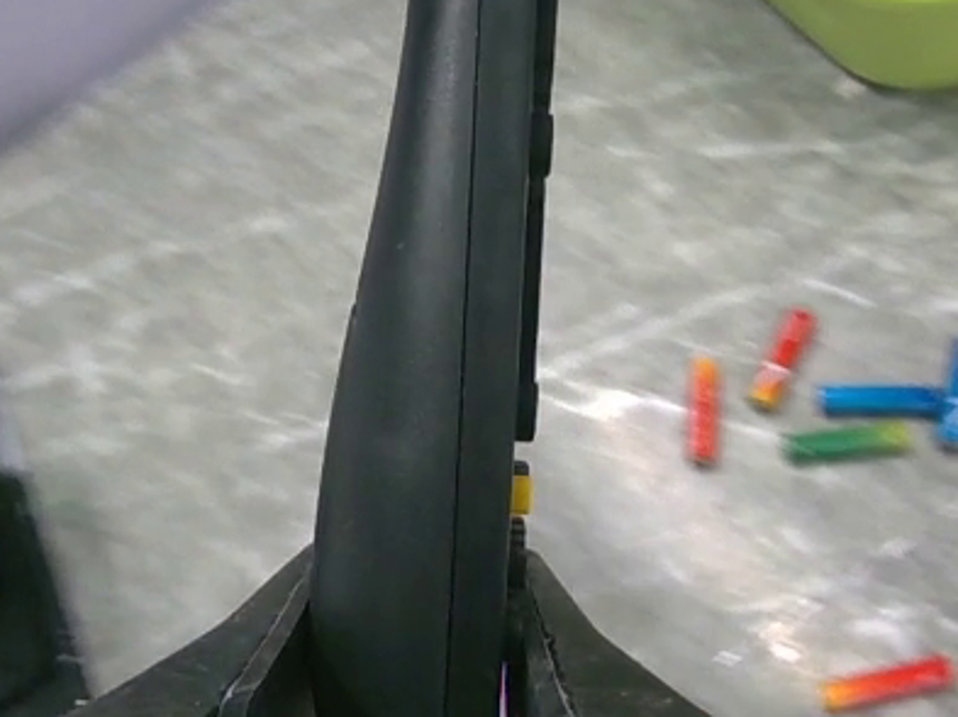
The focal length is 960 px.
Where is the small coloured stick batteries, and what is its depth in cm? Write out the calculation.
Position in the image: (871, 398)
Edge pixels: (817, 402), (944, 402)
Apparent size = 944 - 817 = 127 px
True size ≈ 4.5 cm
Distance from the camera = focal length × true size / apparent size = 960 × 4.5 / 127 = 34.0 cm
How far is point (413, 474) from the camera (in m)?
0.099
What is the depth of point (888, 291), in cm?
38.6
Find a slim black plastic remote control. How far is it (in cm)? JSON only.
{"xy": [439, 357], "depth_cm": 9.8}
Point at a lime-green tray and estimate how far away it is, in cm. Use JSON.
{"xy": [925, 32], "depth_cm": 36.4}
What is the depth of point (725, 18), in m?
0.469
